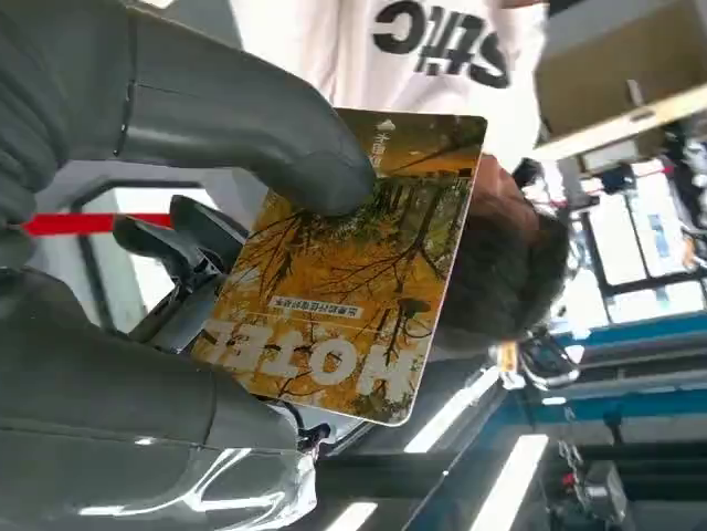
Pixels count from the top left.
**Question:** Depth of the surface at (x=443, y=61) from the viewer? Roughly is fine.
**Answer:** 57 cm

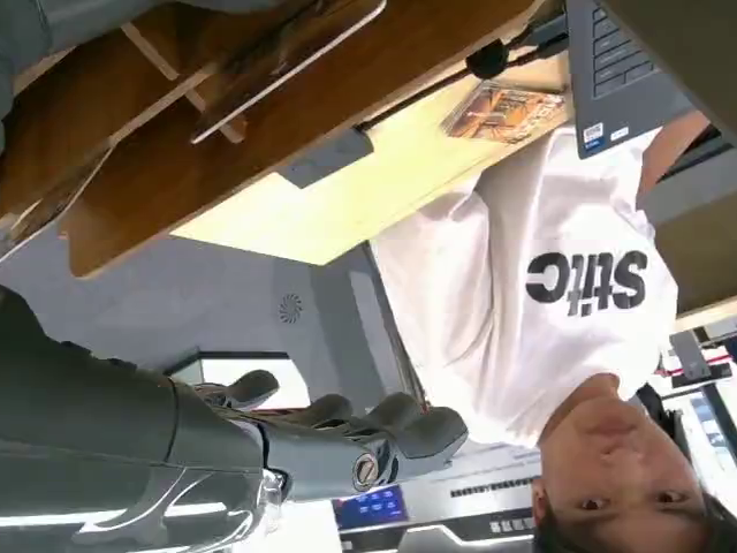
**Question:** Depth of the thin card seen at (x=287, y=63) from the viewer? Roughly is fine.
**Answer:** 11 cm

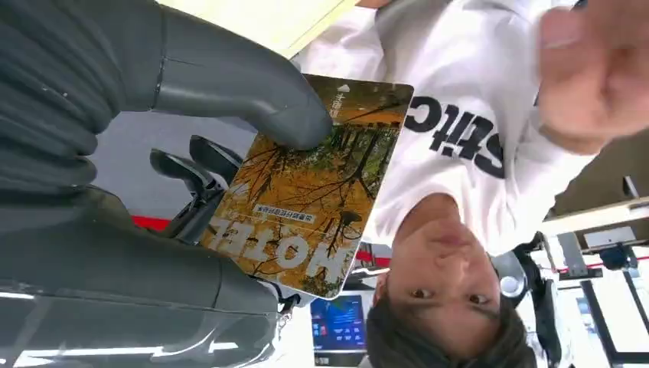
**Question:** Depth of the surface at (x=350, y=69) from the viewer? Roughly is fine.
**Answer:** 47 cm

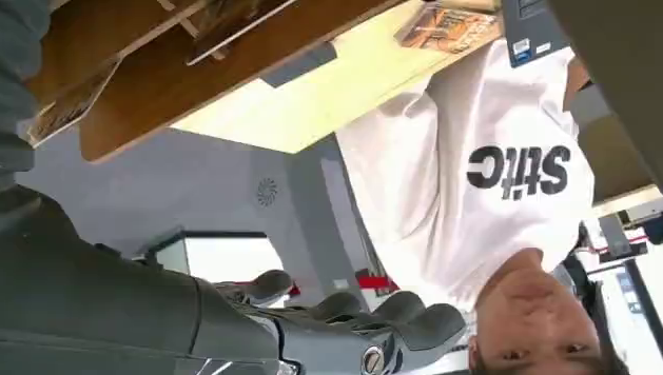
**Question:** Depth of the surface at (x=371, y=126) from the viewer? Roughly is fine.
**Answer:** 58 cm

